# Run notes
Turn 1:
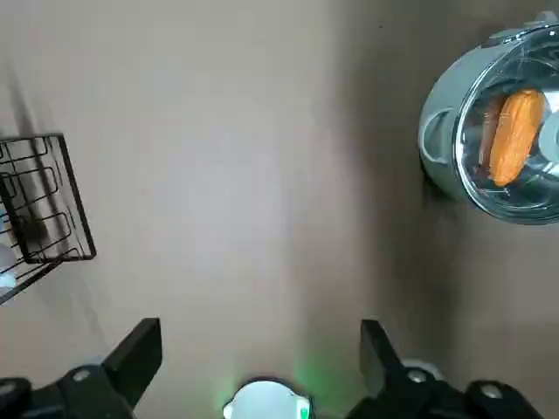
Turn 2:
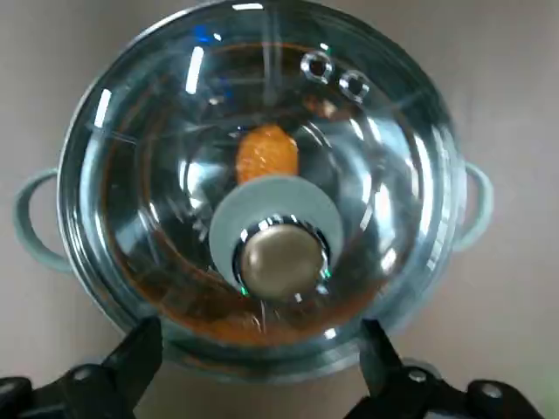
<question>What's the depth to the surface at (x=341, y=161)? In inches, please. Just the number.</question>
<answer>10.2</answer>
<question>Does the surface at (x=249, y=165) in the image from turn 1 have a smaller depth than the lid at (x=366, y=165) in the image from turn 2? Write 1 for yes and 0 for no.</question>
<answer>0</answer>
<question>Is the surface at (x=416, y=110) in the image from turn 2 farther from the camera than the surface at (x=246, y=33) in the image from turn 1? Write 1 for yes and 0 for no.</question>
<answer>0</answer>
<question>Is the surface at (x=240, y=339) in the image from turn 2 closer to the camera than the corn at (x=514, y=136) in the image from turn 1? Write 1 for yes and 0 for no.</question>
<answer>1</answer>
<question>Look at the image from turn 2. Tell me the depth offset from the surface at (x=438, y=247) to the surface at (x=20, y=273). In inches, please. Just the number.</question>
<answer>2.8</answer>
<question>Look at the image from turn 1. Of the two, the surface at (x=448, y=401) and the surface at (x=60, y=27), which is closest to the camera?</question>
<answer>surface at (x=448, y=401)</answer>
